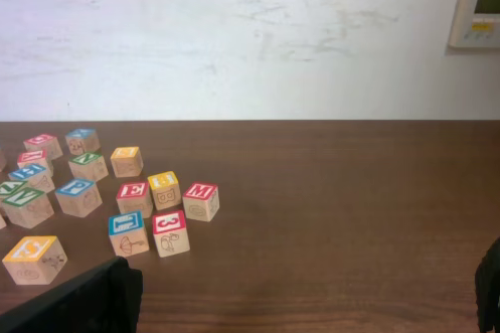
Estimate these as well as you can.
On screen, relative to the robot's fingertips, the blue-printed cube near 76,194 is higher.
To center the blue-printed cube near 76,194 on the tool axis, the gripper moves 242 mm left and 116 mm down.
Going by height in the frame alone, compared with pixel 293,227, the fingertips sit lower.
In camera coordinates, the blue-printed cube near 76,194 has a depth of 362 mm.
